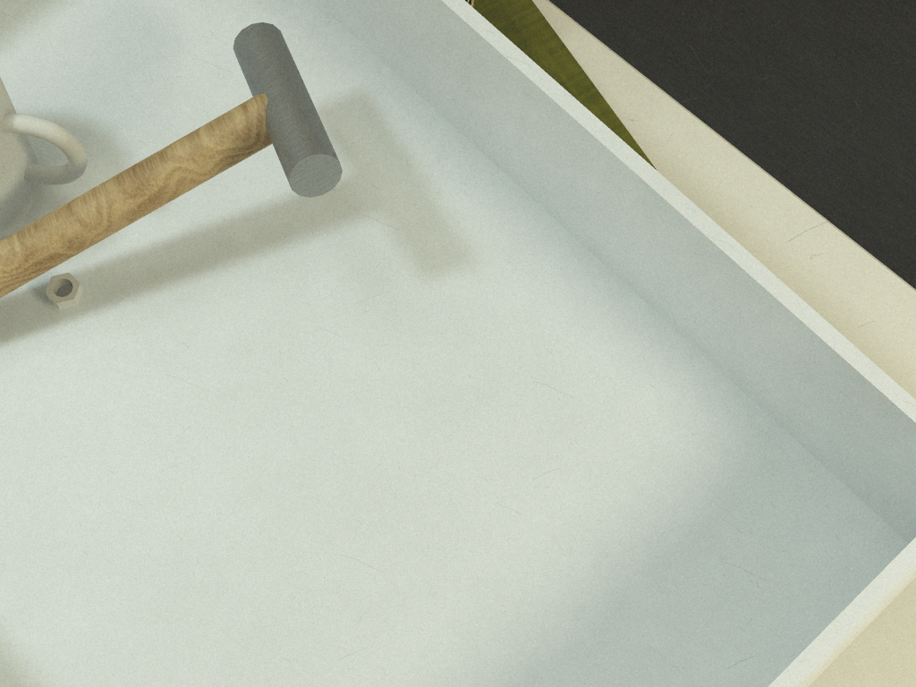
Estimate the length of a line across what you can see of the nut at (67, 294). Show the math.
Real size ≈ 2.0 cm
Endpoints: (51, 278), (77, 304)
Size in the image = √((77 - 51)² + (304 - 278)²) = 37 px
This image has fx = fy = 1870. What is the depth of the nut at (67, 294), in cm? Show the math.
Distance from the camera = focal length × real size / size in the image = 1870 × 2.0 / 37 = 101.1 cm
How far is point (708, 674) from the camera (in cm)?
90.7
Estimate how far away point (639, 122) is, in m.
1.027
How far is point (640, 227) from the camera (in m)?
0.920
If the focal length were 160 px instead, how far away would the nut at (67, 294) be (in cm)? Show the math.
Distance from the camera = focal length × real size / size in the image = 160 × 2.0 / 37 = 8.6 cm
